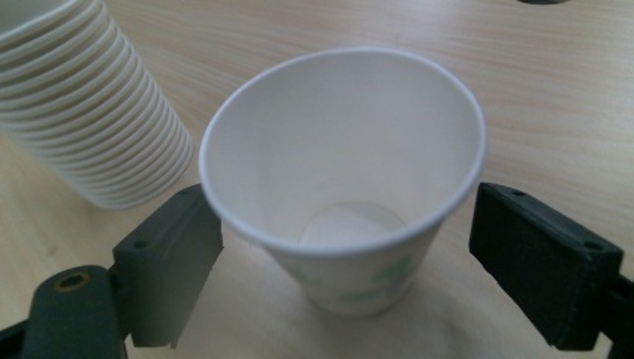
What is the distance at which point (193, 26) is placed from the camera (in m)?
0.336

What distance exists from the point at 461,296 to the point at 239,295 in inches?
3.63

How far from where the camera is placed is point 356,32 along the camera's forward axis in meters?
0.270

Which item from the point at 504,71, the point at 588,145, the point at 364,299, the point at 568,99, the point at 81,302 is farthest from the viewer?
the point at 504,71

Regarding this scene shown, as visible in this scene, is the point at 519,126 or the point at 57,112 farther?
the point at 519,126

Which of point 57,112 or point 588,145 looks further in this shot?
point 588,145

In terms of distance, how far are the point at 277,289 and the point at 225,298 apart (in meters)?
0.024

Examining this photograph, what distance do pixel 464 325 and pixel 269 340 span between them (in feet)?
0.246

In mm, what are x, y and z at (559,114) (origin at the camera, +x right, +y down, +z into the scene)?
(134, -35, 177)

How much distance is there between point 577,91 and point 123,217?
270mm

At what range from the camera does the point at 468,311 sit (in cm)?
12.3

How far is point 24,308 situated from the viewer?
158 millimetres

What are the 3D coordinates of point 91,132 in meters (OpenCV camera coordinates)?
(-0.104, -0.022, 0.149)

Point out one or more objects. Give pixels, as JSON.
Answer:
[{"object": "single white paper cup", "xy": [340, 163]}]

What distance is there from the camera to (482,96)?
0.643 ft

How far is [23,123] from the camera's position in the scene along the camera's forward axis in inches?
5.40

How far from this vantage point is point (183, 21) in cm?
34.9

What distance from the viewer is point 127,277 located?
0.062m
